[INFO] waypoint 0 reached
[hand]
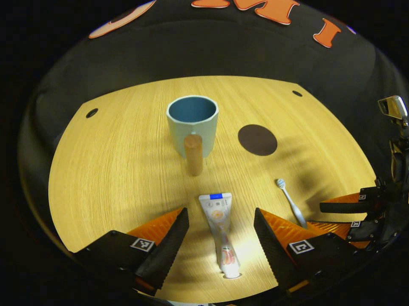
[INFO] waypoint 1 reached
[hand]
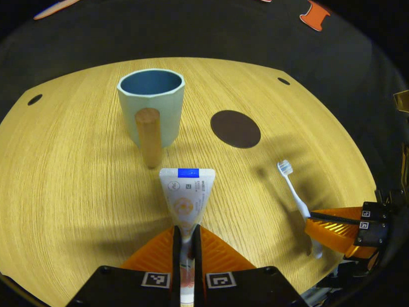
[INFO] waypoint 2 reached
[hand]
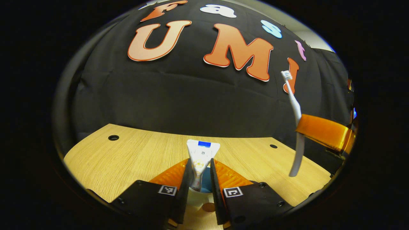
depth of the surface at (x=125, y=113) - 46.3 cm
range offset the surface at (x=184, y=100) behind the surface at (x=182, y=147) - 6.5 cm
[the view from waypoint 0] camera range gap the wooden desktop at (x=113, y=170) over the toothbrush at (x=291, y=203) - 4.8 cm
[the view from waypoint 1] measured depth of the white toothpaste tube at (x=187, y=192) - 12.8 cm
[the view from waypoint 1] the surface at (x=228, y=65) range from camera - 50.1 cm
